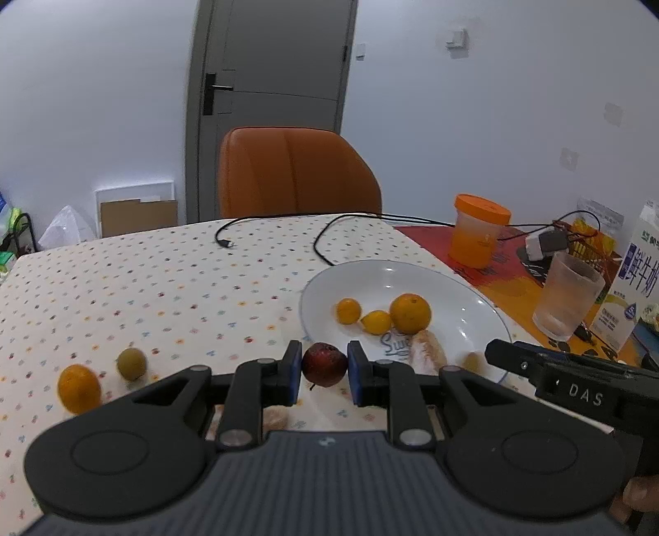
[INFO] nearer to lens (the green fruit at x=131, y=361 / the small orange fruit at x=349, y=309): The green fruit
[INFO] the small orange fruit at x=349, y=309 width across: 1.0 inches
